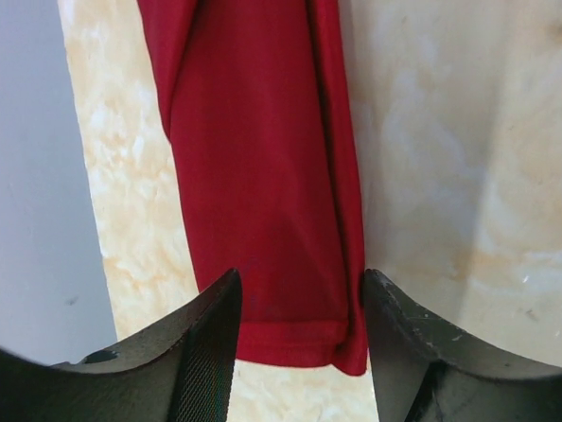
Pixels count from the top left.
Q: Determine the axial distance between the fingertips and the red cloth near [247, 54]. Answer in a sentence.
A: The approach-axis offset between the TCP and the red cloth near [247, 54] is 2.2 in.
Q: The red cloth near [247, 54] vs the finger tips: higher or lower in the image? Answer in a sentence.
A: In the image, the red cloth near [247, 54] appears higher than the finger tips.
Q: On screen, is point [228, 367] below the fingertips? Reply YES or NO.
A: YES.
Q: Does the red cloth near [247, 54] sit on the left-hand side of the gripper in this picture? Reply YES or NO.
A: YES
